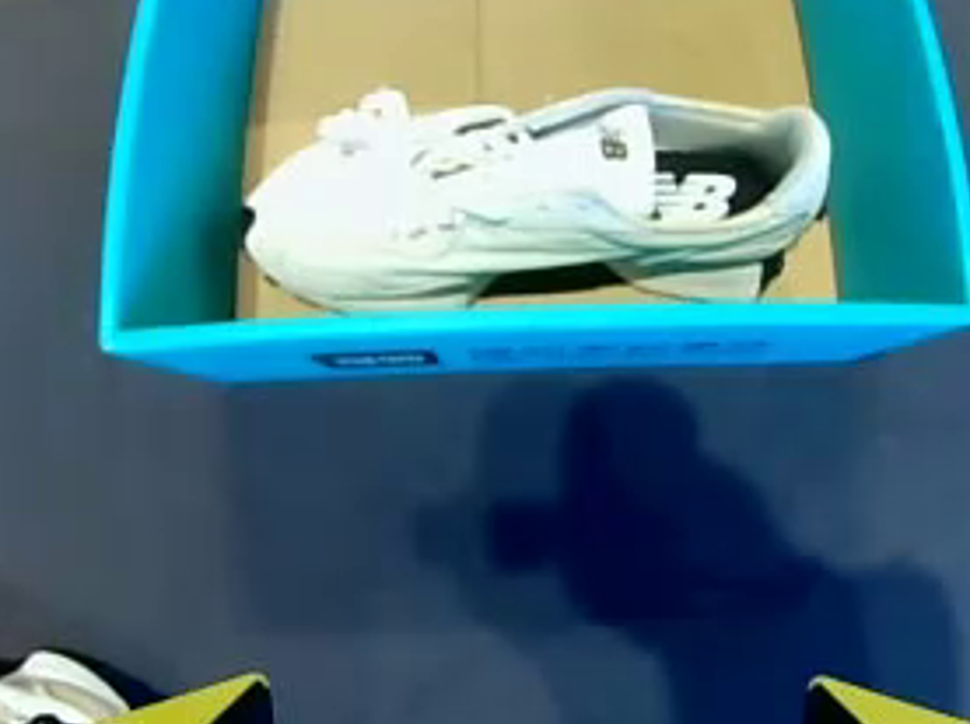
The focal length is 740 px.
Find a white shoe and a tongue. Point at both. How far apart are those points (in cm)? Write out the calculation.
White shoe: at (404, 211), depth ≈ 31.9 cm
Tongue: at (607, 155), depth ≈ 30.4 cm
Difference in the image plane ≈ 9.3 cm
Depth difference = 31.9 - 30.4 = 1.5 cm
Distance = √(difference in the image plane² + depth difference²) = √(9.3² + 1.5²) = 9.4 cm
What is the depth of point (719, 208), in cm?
35.9
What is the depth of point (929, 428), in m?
0.41
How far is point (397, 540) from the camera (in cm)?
40.0
